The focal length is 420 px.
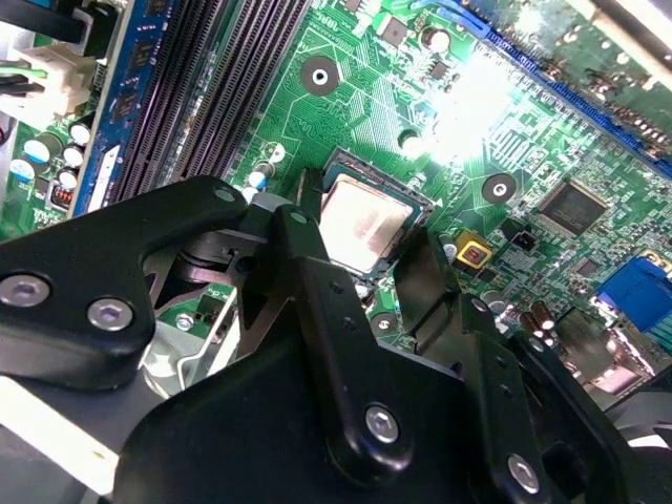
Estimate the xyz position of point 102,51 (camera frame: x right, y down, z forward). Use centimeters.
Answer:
(-6.5, -5.5, 11.5)

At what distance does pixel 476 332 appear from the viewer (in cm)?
10.5

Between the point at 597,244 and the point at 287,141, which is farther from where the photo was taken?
the point at 597,244

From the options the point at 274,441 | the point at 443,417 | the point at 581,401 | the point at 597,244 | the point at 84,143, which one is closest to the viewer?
the point at 274,441

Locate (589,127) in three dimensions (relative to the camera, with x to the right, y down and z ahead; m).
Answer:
(0.086, -0.041, 0.139)

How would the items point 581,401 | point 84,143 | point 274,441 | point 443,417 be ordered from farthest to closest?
point 84,143, point 581,401, point 443,417, point 274,441

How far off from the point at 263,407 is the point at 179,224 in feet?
0.150

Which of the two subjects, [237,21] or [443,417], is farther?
[237,21]

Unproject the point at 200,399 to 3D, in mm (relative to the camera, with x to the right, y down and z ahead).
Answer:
(-20, 22, 62)

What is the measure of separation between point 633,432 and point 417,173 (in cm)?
11.2

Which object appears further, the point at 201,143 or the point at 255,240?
the point at 201,143

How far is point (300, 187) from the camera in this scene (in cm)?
13.4

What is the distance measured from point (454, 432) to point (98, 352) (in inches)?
2.53

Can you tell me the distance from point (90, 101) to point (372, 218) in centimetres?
9.9

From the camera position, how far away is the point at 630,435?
138 millimetres

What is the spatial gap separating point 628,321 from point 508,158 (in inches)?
3.67

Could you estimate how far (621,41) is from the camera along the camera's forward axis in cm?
6.1

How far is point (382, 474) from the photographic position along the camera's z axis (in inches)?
2.37

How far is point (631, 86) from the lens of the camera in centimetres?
7.6

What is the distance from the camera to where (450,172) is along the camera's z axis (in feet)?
0.483

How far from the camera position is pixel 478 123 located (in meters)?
0.138

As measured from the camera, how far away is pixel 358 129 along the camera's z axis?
0.457 feet
